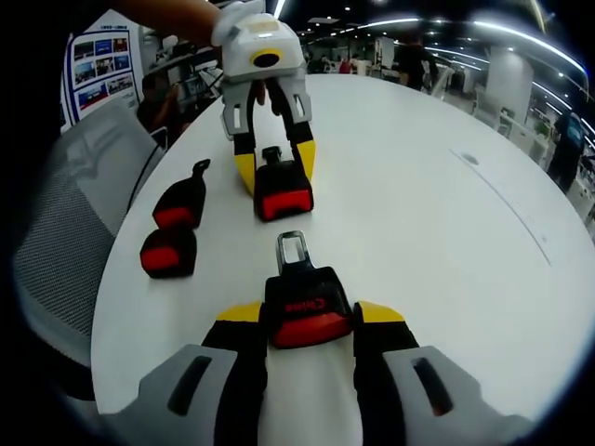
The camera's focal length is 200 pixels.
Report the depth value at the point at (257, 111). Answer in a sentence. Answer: Along the camera's viewing axis, the point at (257, 111) is 50.0 cm out.
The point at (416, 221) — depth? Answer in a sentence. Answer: The point at (416, 221) appears at a camera distance of 17.2 cm.
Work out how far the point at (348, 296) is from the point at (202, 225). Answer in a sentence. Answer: Going straight from the point at (348, 296) to the point at (202, 225) covers 15.9 cm.
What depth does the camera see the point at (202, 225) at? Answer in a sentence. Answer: In this image, the depth of the point at (202, 225) is roughly 18.9 cm.
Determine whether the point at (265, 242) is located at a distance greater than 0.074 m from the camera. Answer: Yes
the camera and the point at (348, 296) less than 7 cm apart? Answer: No
